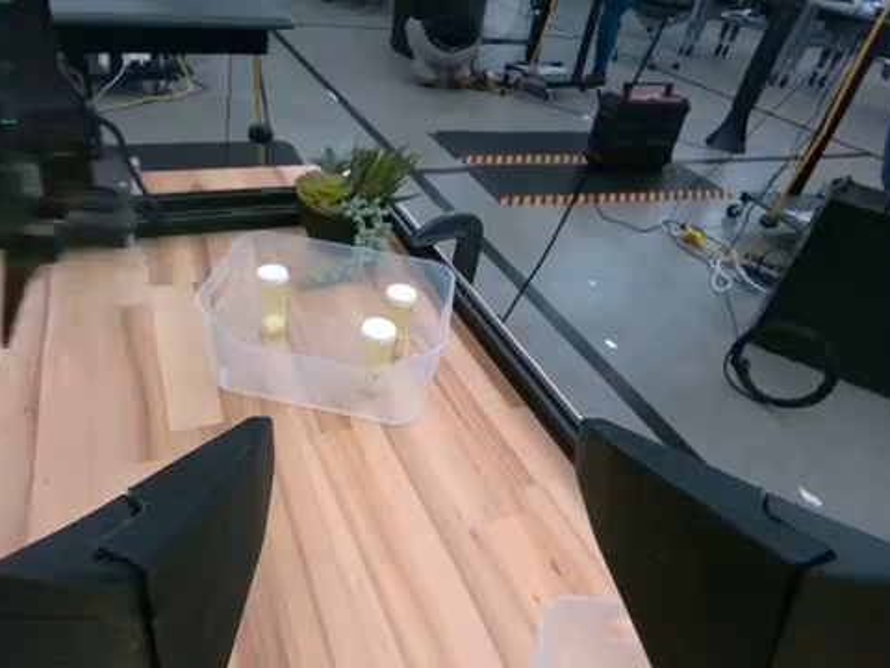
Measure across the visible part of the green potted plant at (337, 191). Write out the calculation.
Actual size ≈ 11.6 cm
Endpoints: (296, 185), (399, 200)
Size in the image = √((399 − 296)² + (200 − 185)²) = 104 px
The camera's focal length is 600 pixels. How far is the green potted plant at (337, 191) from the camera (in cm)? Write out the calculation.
Depth = focal length × actual size ÷ size in the image = 600 × 11.6 ÷ 104 = 66.9 cm
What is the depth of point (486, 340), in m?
0.581
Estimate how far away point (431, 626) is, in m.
0.358
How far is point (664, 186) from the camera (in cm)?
325.7
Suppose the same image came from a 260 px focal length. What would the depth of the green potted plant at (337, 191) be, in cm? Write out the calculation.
Depth = focal length × actual size ÷ size in the image = 260 × 11.6 ÷ 104 = 29.0 cm
